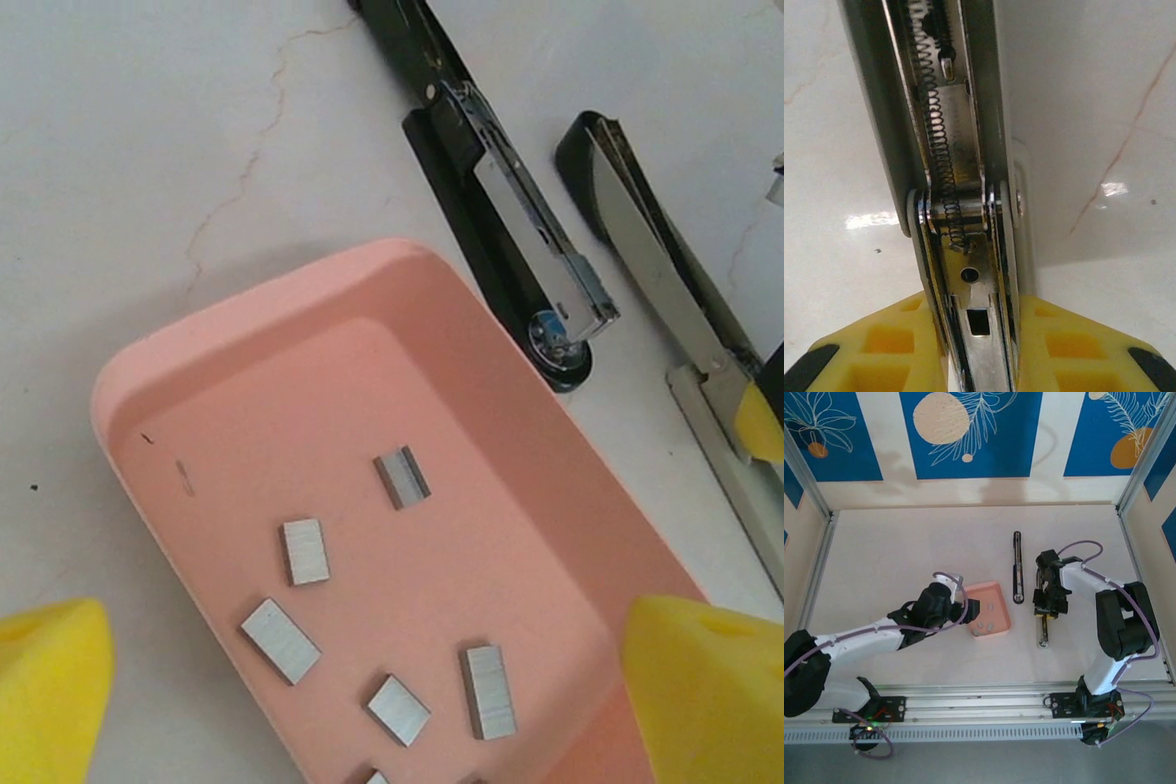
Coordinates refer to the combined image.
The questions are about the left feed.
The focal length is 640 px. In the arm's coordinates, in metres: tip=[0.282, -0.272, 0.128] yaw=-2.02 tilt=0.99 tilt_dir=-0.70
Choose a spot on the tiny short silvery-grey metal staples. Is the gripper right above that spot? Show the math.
Tiny short silvery-grey metal staples: at (306, 550)
Going straight down, the gripper lands at: (233, 682)
Offset right in the picture ≈ 0.018 m
Offset up in the picture ≈ 0.038 m
Picture right, in the arm's axes = (cos(yaw), sin(yaw)) = (cos(-2.02), sin(-2.02)) = (-0.434, -0.901)
Picture up, in the arm's axes = (-sin(yaw), cos(yaw)) = (0.901, -0.434)
Move = offset right × picture right + offset up × picture up = 0.018 × (-0.434, -0.901) + 0.038 × (0.901, -0.434) = (0.026, -0.033) m
Goal = tip + move = (0.282, -0.272) + (0.026, -0.033) = (0.308, -0.305) m
Distance to move = √(0.026² + (-0.033)²) = 0.042 m
Lined up (within 0.02 m)? 0.042 ≥ 0.02, so no
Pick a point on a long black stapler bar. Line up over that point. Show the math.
Long black stapler bar: at (487, 245)
Going straight down, the gripper lands at: (233, 682)
Offset right in the picture ≈ 0.094 m
Offset up in the picture ≈ 0.176 m
Picture right, in the arm's axes = (cos(yaw), sin(yaw)) = (cos(-2.02), sin(-2.02)) = (-0.434, -0.901)
Picture up, in the arm's axes = (-sin(yaw), cos(yaw)) = (0.901, -0.434)
Move = offset right × picture right + offset up × picture up = 0.094 × (-0.434, -0.901) + 0.176 × (0.901, -0.434) = (0.118, -0.161) m
Goal = tip + move = (0.282, -0.272) + (0.118, -0.161) = (0.400, -0.433) m
Distance to move = √(0.118² + (-0.161)²) = 0.200 m
Lined up before the move (within 0.02 m)? 0.200 ≥ 0.02, so no
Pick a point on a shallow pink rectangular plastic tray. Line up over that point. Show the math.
Shallow pink rectangular plastic tray: at (185, 366)
Going straight down, the gripper lands at: (233, 682)
Offset right in the picture ≈ -0.026 m
Offset up in the picture ≈ 0.087 m
Picture right, in the arm's axes = (cos(yaw), sin(yaw)) = (cos(-2.02), sin(-2.02)) = (-0.434, -0.901)
Picture up, in the arm's axes = (-sin(yaw), cos(yaw)) = (0.901, -0.434)
Move = offset right × picture right + offset up × picture up = -0.026 × (-0.434, -0.901) + 0.087 × (0.901, -0.434) = (0.090, -0.014) m
Goal = tip + move = (0.282, -0.272) + (0.090, -0.014) = (0.372, -0.286) m
Distance to move = √(0.090² + (-0.014)²) = 0.091 m
Lined up before the move (within 0.02 m)? 0.091 ≥ 0.02, so no
